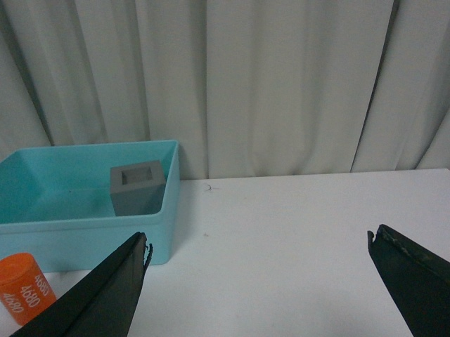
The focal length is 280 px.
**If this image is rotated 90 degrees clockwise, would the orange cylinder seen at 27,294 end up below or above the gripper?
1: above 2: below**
1

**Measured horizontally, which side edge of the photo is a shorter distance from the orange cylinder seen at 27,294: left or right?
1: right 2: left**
2

